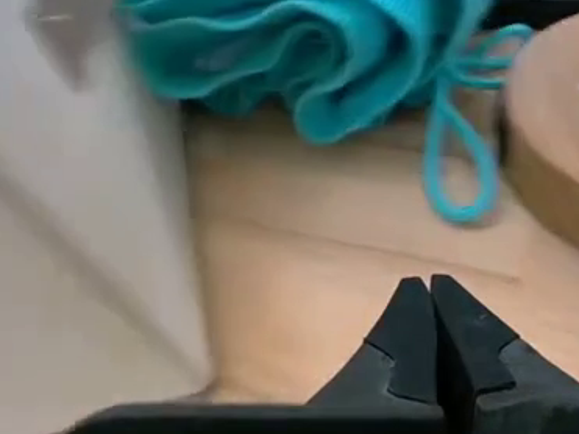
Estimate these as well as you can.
Let me know the depth of the spot at pixel (308, 166). Use a full sentence.
The z-distance from the camera to the spot at pixel (308, 166) is 0.259 metres.
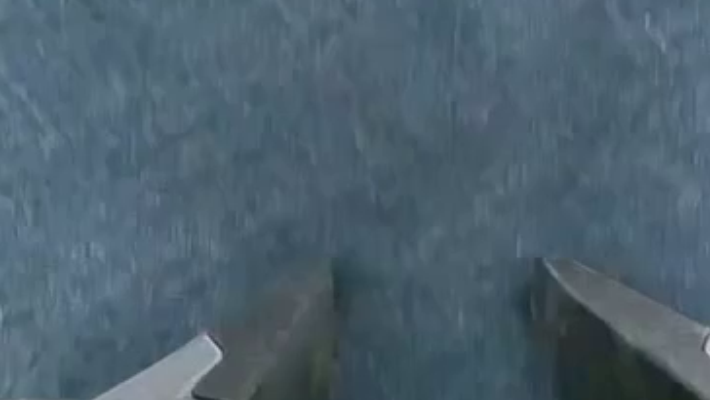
Let me know the depth of the spot at pixel (703, 20). Use a full sentence.
The z-distance from the camera to the spot at pixel (703, 20) is 0.104 metres.
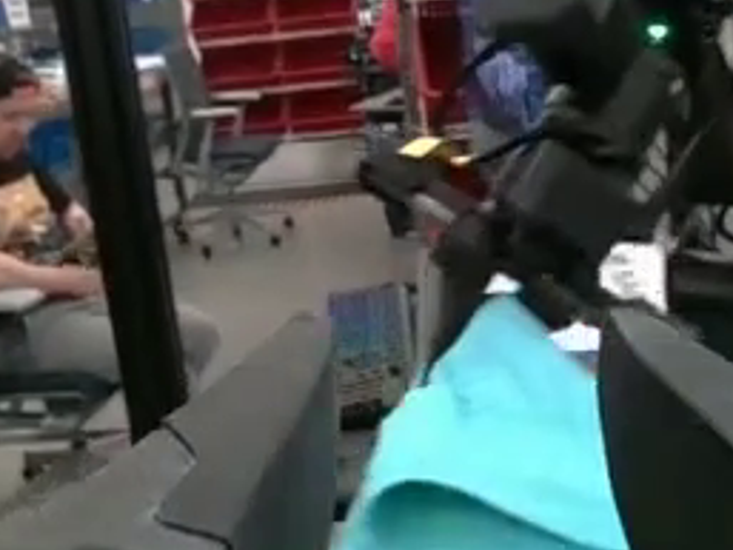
Let me know the depth of the spot at pixel (654, 32). Use a full sentence.
The z-distance from the camera to the spot at pixel (654, 32) is 0.421 metres.
